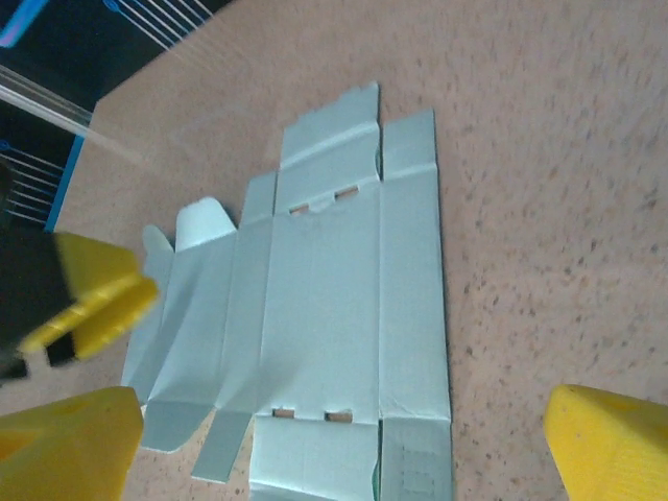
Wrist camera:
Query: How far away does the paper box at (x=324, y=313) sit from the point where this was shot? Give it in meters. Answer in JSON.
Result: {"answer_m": 0.267}
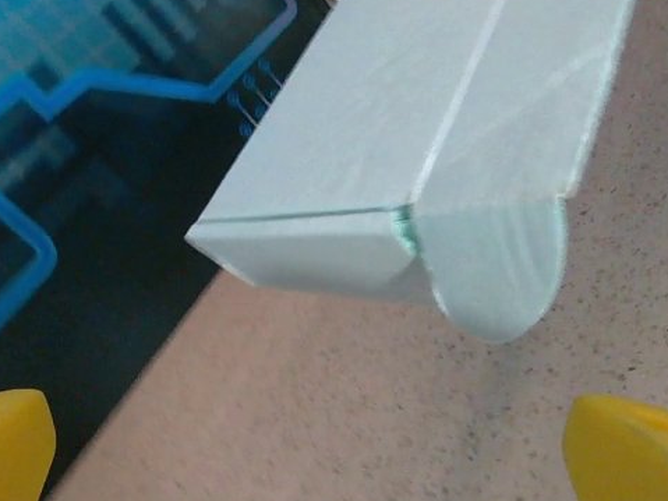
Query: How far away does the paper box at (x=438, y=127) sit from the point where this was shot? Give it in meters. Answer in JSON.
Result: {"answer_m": 0.141}
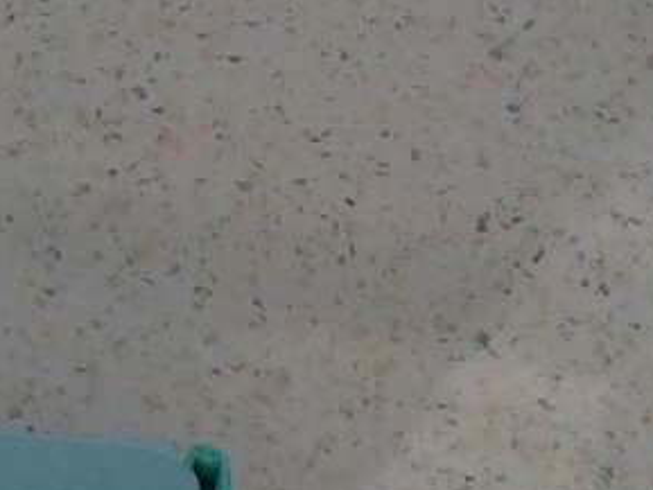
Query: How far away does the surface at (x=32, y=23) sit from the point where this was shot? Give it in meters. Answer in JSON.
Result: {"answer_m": 0.245}
